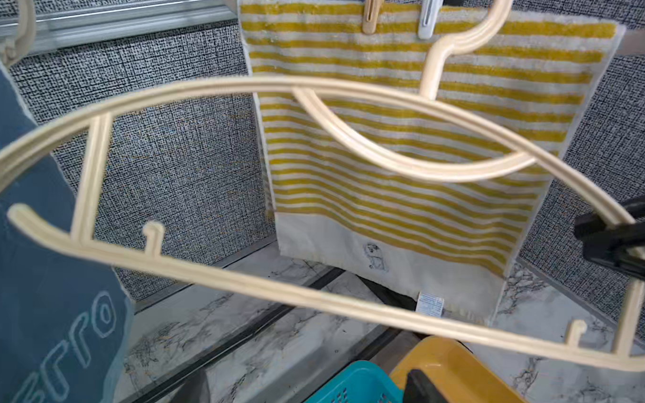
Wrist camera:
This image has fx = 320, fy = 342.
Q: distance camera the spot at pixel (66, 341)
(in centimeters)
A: 25.9 cm
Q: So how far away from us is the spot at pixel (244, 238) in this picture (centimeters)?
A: 71.8 cm
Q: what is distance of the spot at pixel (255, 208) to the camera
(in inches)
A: 27.8 in
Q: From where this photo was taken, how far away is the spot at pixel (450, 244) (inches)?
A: 16.0 in
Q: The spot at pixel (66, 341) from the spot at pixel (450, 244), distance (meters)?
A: 0.411 m
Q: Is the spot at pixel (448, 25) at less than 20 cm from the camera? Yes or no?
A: no
